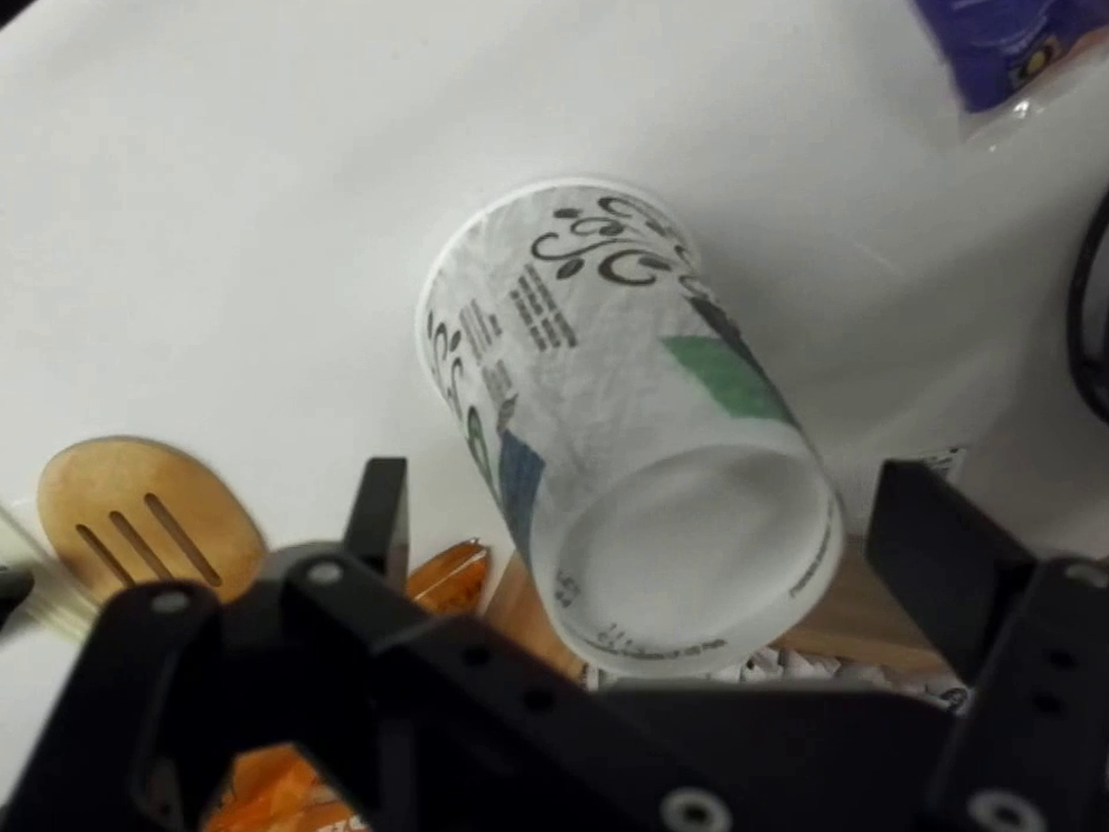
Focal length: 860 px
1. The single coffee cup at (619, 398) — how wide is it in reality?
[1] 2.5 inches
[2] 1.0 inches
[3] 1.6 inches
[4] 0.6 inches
1
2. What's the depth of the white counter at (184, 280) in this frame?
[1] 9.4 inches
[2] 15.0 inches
1
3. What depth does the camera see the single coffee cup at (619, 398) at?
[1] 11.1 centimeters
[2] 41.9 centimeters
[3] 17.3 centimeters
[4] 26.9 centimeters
3
